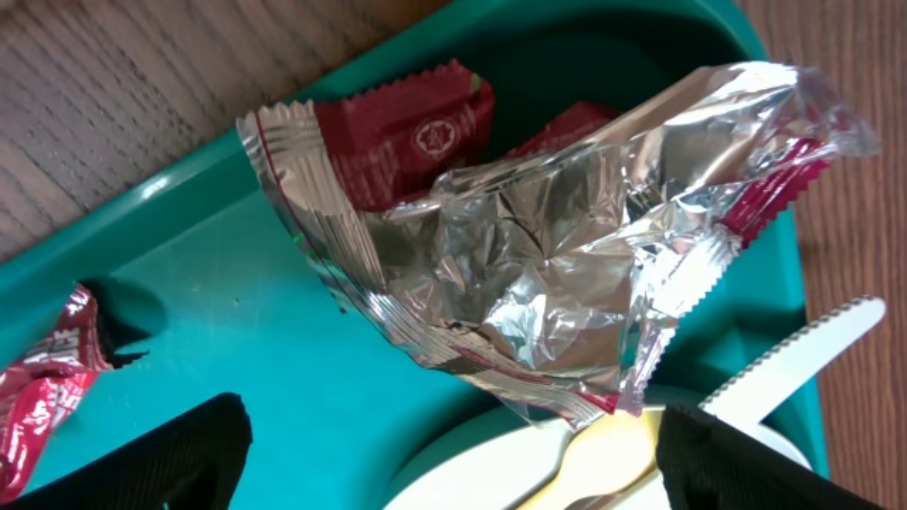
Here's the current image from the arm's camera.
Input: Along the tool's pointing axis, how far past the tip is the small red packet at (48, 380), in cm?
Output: About 3.7 cm along the axis.
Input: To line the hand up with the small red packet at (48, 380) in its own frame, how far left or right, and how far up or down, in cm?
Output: You'd move 12.3 cm to the left and 2.3 cm down.
